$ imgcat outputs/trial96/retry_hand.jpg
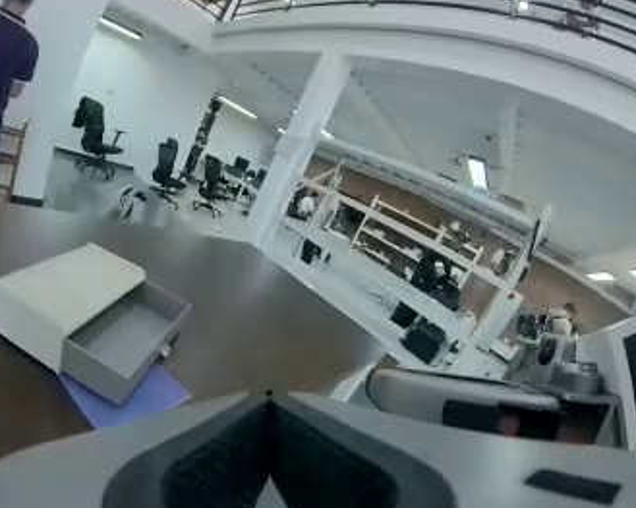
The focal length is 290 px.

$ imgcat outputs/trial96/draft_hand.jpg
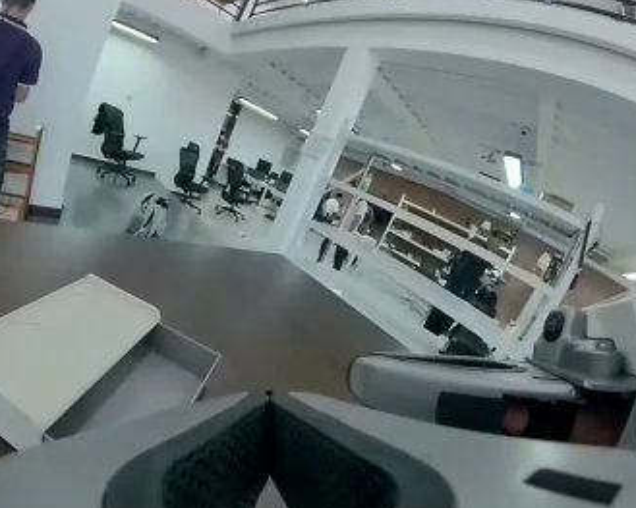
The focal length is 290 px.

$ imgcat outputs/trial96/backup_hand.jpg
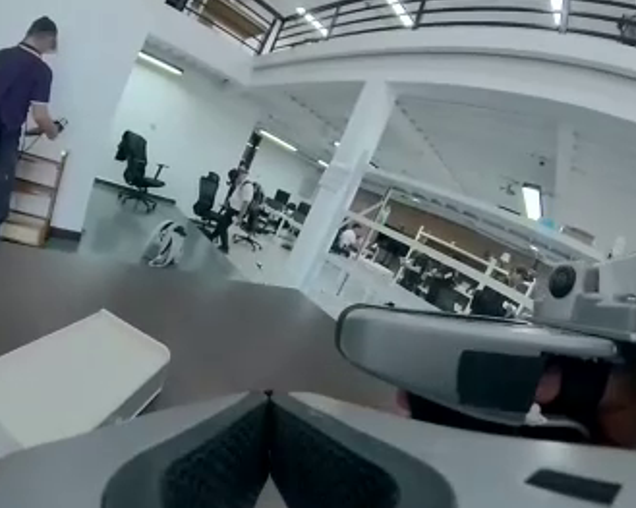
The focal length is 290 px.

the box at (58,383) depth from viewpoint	23 centimetres
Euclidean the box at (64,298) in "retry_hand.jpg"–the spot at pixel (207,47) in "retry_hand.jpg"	486 centimetres
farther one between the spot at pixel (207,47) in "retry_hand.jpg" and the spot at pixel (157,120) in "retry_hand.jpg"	the spot at pixel (157,120) in "retry_hand.jpg"
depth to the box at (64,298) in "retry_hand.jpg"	32 centimetres
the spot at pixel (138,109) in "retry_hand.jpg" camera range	432 centimetres
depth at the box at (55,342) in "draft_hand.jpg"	24 centimetres
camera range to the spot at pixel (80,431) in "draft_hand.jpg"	22 centimetres
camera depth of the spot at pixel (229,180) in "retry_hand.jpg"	598 centimetres
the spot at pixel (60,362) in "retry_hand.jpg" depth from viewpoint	28 centimetres
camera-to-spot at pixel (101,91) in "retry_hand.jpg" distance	364 centimetres
